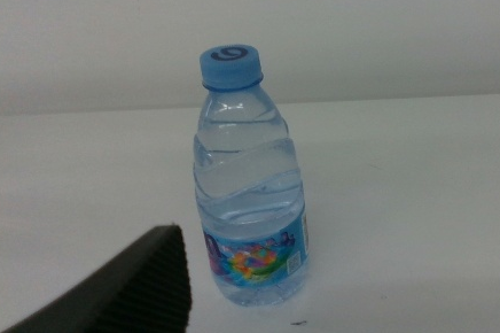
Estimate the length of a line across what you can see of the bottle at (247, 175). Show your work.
Actual size ≈ 16.0 cm
Endpoints: (235, 45), (260, 304)
Size in pixels = √((260 - 235)² + (304 - 45)²) = 260 px
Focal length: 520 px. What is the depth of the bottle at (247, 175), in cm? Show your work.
Depth = focal length · actual size / size in pixels = 520 · 16.0 / 260 = 32.0 cm
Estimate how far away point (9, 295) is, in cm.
34.6
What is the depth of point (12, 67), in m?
0.627
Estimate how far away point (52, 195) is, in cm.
44.8
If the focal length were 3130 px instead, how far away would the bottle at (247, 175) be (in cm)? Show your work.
Depth = focal length · actual size / size in pixels = 3130 · 16.0 / 260 = 192.6 cm
